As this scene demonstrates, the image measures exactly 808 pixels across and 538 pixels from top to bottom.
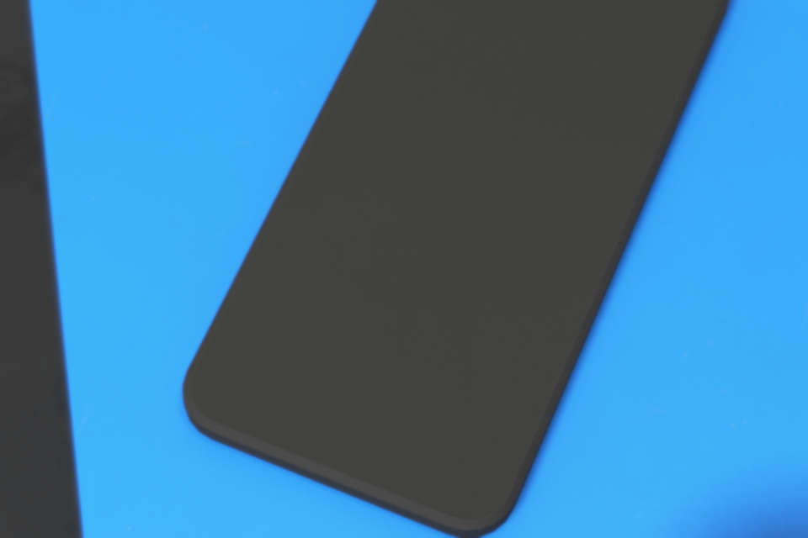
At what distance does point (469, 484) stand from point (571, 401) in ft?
0.107

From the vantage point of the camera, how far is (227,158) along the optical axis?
1.645ft

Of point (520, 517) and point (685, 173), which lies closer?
point (520, 517)

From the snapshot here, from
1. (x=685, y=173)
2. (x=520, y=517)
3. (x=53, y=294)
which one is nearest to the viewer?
(x=520, y=517)

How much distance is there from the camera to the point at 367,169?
491 mm

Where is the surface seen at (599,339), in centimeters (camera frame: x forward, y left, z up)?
(48.2, -4.2, -1.5)

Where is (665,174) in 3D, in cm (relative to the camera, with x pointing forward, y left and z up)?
(50.0, -5.9, 2.1)

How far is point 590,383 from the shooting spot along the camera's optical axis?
477 mm

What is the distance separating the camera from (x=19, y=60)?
3.410 ft

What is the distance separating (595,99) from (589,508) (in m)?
0.095

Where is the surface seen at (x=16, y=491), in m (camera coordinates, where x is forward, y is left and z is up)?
(0.944, 0.164, -0.094)

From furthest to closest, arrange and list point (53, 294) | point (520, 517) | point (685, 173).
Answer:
point (53, 294) → point (685, 173) → point (520, 517)

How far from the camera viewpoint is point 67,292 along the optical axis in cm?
48.6

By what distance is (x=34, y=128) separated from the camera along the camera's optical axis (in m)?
1.023

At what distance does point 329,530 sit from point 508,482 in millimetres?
39

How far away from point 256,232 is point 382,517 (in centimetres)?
7.2

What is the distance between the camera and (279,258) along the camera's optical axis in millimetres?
481

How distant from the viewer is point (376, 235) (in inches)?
19.04

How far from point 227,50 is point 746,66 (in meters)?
0.119

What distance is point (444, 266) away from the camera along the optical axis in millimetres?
480

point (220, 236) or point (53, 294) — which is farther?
point (53, 294)

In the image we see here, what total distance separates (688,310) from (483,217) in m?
0.049
